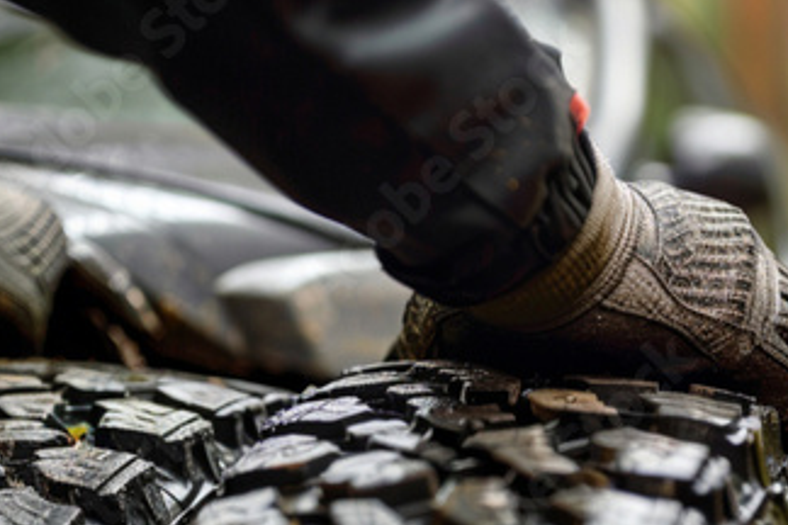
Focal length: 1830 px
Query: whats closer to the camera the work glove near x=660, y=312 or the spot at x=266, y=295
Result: The work glove near x=660, y=312.
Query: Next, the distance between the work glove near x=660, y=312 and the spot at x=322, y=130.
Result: Approx. 0.186 metres.
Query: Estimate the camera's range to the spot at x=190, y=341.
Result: Approx. 1.119 metres.
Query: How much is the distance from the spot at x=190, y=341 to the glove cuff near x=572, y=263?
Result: Approx. 0.334 metres.
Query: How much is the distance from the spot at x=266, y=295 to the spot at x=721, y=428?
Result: Approx. 0.385 metres.
